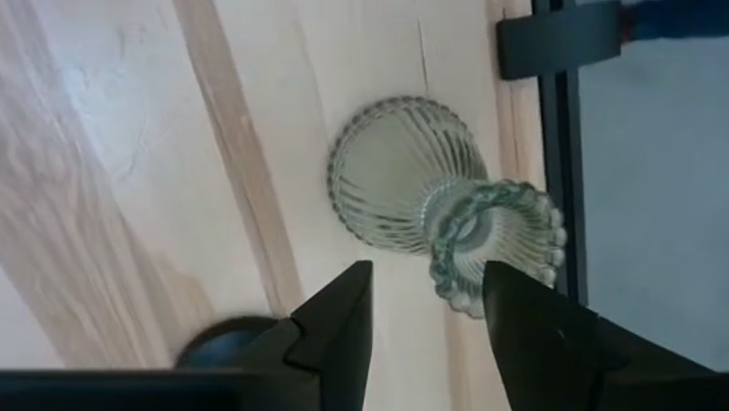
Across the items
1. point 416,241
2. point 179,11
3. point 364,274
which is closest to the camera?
point 364,274

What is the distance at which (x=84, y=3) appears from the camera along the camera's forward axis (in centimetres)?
17.1

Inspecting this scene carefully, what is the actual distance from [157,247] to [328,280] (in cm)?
7.9

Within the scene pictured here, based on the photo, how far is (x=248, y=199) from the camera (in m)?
0.204

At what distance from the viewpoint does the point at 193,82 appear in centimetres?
18.7

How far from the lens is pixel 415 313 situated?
23.9 cm

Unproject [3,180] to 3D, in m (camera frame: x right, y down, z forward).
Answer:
(-0.141, -0.010, 0.181)

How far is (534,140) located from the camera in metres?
0.227

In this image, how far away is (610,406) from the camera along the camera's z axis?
5.4 cm

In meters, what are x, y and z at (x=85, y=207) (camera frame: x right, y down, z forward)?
(-0.116, 0.001, 0.190)

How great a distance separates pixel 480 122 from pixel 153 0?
0.151 metres

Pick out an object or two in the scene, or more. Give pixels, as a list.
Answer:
- greenish ribbed glass holder (409,189)

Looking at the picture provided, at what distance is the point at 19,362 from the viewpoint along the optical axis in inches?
7.91

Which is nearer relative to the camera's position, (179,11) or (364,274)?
(364,274)

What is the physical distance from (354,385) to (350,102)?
146 millimetres

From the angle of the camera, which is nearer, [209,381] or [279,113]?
[209,381]

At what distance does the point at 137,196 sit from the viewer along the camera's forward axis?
193mm

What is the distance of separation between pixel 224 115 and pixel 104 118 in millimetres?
46
